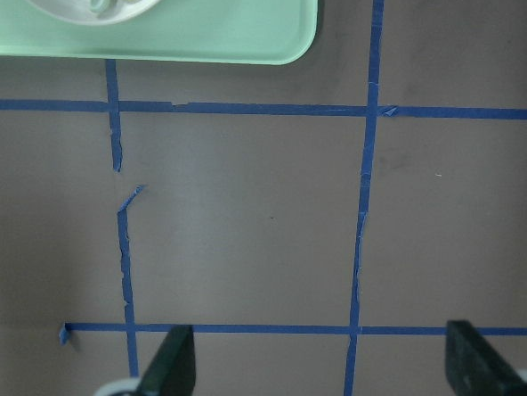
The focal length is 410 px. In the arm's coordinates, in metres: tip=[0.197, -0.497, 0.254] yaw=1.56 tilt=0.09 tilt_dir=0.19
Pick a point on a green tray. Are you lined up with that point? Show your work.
Green tray: at (222, 14)
Going straight down, the gripper lands at: (295, 191)
Error right in the picture ~ -0.062 m
Error up in the picture ~ 0.166 m
Picture right, in the arm's axes = (cos(yaw), sin(yaw)) = (cos(1.56), sin(1.56)) = (0.011, 1.000)
Picture up, in the arm's axes = (-sin(yaw), cos(yaw)) = (-1.000, 0.011)
Move = error right * picture right + error up * picture up = -0.062 * (0.011, 1.000) + 0.166 * (-1.000, 0.011) = (-0.167, -0.060) m
Goal = tip + move = (0.197, -0.497) + (-0.167, -0.060) = (0.030, -0.557) m
Length of the move = sqrt((-0.167)**2 + (-0.060)**2) = 0.177 m
Lined up (within 0.02 m)? 0.177 >= 0.02, so no
